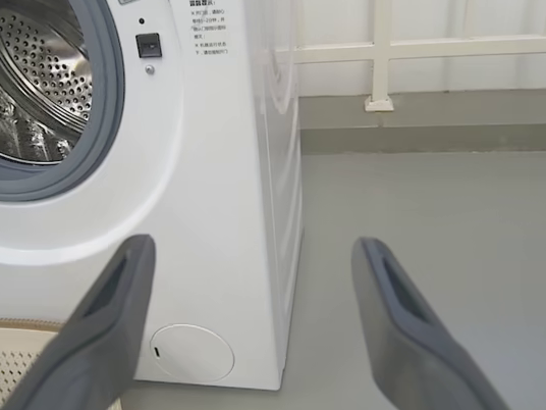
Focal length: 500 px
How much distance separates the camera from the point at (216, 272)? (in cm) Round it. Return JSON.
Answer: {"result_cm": 55}
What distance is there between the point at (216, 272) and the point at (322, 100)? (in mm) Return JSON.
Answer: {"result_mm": 847}
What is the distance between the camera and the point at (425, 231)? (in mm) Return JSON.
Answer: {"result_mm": 957}
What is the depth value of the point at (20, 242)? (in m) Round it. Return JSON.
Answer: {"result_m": 0.58}
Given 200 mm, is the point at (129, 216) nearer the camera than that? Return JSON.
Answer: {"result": false}
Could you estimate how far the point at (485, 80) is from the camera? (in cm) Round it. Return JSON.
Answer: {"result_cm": 128}
